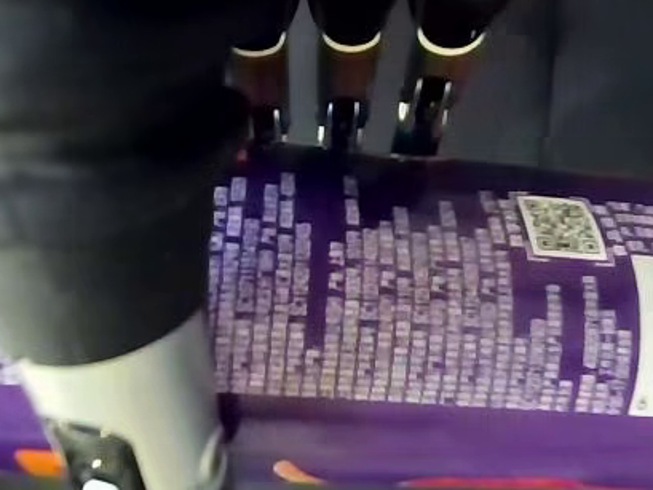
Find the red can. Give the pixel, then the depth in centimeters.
I'd need a view that shows the red can, and this one doesn't.
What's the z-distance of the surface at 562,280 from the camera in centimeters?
10.0 centimetres.
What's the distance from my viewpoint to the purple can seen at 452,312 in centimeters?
9.4 centimetres.
